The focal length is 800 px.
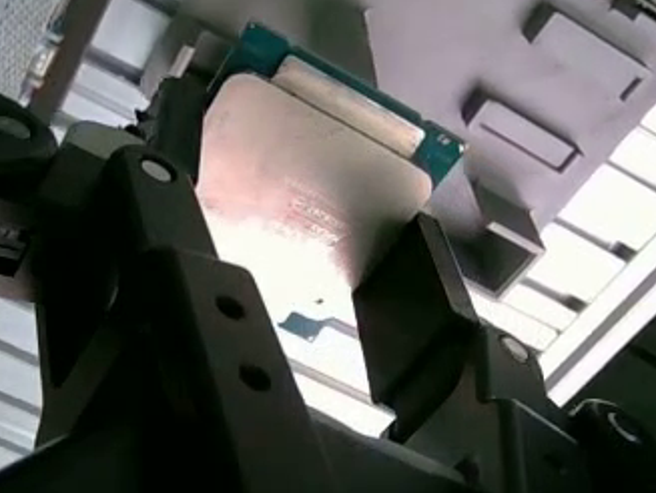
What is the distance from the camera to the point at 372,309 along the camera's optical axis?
155mm

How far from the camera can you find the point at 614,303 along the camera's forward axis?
0.462 meters

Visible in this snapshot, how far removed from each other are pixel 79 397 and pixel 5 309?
39.3 centimetres

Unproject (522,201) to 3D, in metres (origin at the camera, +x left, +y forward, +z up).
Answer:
(-0.098, 0.419, 0.023)

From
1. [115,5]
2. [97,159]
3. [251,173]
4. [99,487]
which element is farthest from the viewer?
[115,5]

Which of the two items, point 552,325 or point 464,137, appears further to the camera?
point 552,325

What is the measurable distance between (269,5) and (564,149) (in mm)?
157

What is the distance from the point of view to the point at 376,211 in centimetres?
15.1

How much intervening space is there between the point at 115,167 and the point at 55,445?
4.9cm

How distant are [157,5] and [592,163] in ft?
0.741

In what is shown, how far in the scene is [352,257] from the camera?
15.7cm

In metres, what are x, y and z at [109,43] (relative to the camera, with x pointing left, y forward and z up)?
(0.105, 0.373, 0.098)

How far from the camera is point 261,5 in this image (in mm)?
362

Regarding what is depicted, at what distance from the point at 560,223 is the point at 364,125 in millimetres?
314

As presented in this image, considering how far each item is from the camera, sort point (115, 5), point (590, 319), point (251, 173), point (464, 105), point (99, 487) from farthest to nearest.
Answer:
1. point (590, 319)
2. point (464, 105)
3. point (115, 5)
4. point (251, 173)
5. point (99, 487)

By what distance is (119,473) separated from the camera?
7.2 cm

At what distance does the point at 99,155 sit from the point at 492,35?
0.947 feet

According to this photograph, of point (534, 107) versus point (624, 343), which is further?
point (624, 343)

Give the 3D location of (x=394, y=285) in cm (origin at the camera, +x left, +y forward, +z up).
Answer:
(-1.2, 15.2, -0.7)

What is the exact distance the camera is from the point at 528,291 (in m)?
0.458

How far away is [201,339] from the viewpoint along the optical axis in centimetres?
8.0

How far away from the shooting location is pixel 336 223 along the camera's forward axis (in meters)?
0.152
